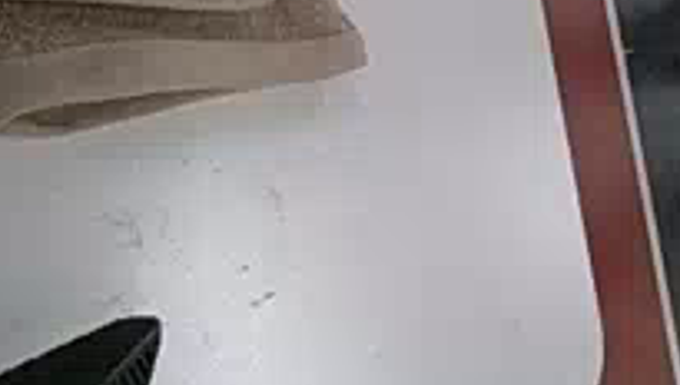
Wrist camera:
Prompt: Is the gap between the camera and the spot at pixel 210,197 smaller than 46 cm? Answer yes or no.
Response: Yes

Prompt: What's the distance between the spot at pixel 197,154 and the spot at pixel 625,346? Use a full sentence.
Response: The spot at pixel 197,154 and the spot at pixel 625,346 sit about 2699 mm from each other.

